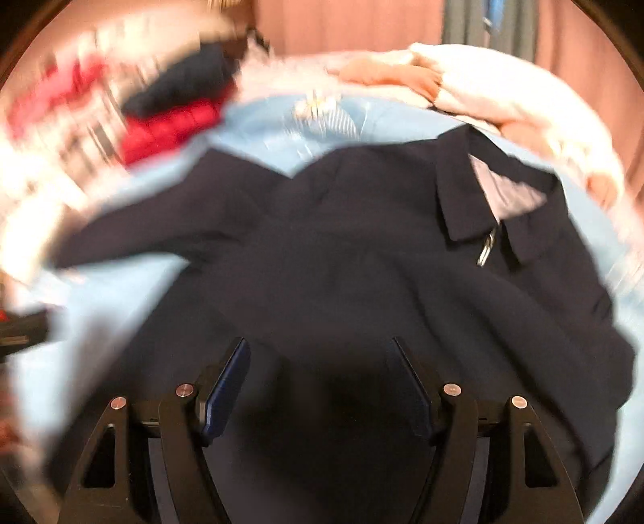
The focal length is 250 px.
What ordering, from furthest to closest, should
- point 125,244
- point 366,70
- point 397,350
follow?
point 366,70 → point 125,244 → point 397,350

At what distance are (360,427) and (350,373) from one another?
1.74 inches

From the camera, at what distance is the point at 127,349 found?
0.194 m

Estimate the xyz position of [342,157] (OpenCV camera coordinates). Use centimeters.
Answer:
(2.8, -15.8, 29.8)

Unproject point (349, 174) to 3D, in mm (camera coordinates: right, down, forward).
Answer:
(36, -128, 288)

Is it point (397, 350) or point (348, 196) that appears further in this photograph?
point (348, 196)

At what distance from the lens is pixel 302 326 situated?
206 millimetres

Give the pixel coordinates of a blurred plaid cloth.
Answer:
[60, 133]

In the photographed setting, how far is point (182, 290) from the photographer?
232mm

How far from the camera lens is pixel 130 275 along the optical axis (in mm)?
250

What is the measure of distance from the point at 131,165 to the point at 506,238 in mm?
677

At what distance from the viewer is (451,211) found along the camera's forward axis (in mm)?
227

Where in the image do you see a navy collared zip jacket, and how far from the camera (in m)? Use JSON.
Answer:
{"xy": [342, 241], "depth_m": 0.251}

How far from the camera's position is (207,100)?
1.198ft

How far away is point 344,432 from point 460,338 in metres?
0.123

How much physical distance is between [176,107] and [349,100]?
1.125ft

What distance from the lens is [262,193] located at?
267 millimetres

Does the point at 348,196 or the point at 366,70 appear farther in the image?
the point at 366,70

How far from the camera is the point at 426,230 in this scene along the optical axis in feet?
0.811
